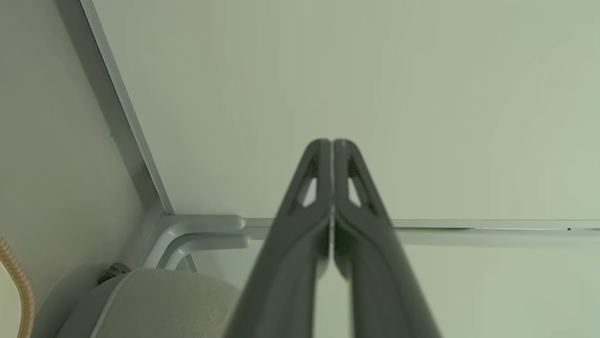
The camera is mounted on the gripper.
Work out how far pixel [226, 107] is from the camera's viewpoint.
0.761m
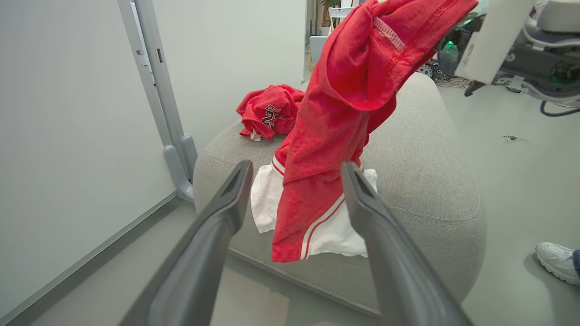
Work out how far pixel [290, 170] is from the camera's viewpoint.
0.267m
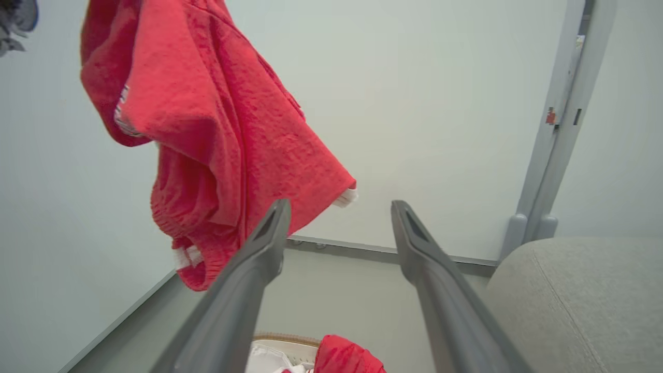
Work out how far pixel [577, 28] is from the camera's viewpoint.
0.461m
